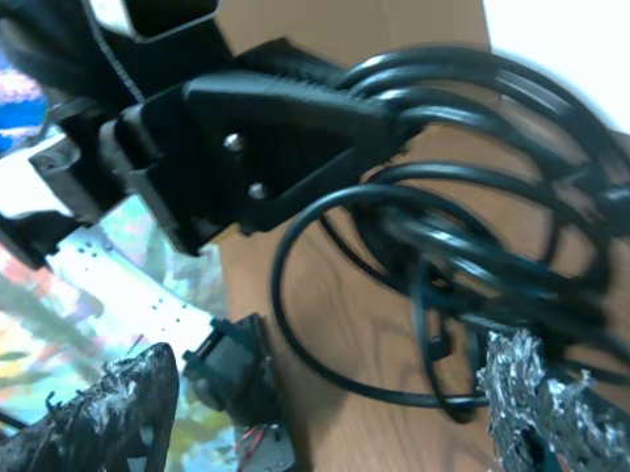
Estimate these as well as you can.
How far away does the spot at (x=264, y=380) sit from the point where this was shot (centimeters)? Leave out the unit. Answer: 55.6
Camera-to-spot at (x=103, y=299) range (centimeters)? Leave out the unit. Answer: 46.5
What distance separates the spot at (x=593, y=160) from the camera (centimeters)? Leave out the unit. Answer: 11.5
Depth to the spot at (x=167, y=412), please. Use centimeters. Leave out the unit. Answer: 8.3
